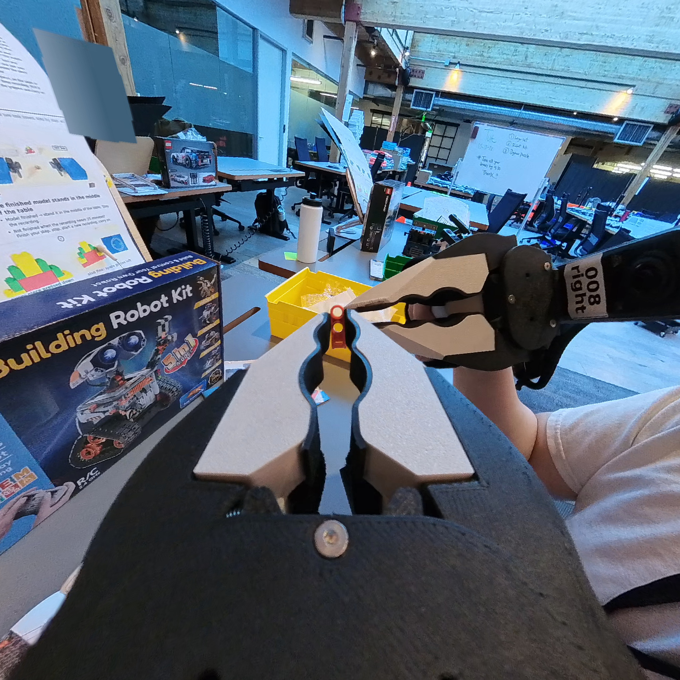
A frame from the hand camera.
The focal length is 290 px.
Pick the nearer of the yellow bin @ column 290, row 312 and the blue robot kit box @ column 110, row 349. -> blue robot kit box
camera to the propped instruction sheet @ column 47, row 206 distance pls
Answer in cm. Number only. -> 34.2
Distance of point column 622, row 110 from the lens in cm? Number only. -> 479.6
